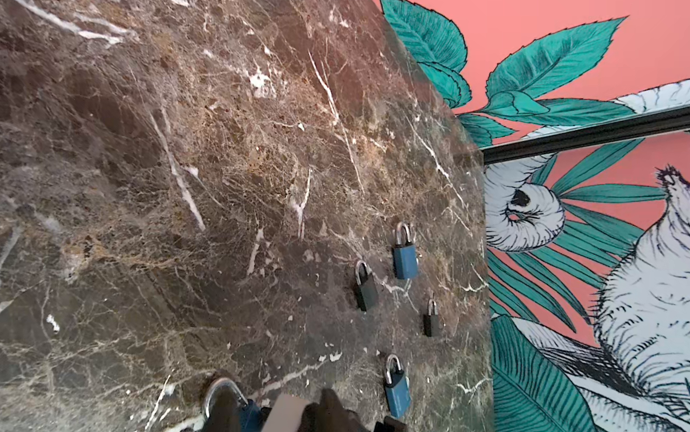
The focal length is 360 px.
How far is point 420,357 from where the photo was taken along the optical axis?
53.8 centimetres

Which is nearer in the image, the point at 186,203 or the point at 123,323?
the point at 123,323

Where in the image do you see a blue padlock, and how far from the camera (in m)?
(404, 259), 0.496 m

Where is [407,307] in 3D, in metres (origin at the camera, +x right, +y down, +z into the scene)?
(0.080, 0.116, 0.520)

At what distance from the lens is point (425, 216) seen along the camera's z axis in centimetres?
60.8

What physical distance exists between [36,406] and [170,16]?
0.807 ft

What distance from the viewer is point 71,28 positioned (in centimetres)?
18.3

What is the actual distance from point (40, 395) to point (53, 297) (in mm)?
46

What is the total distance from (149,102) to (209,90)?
0.182ft

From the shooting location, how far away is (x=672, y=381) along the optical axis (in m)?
0.742

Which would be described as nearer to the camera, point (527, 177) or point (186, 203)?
point (186, 203)

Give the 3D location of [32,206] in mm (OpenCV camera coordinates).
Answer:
(-165, -4, 160)

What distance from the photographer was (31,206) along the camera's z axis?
16.0cm

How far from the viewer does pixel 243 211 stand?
0.285 m

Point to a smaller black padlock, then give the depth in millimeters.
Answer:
(430,320), 555 millimeters

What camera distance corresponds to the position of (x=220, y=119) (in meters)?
0.273

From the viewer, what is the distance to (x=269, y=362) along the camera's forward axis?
0.295 metres

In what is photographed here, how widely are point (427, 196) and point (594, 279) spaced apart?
0.439 m

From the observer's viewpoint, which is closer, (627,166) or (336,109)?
(336,109)
